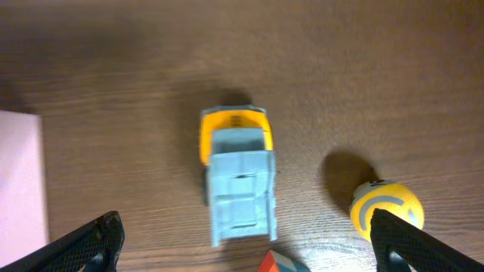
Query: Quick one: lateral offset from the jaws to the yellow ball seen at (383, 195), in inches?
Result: About 5 inches to the right.
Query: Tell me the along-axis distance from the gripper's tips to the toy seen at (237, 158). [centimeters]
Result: Something like 7 centimeters.
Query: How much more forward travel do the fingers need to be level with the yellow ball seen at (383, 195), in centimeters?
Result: 9 centimeters from the fingertips.
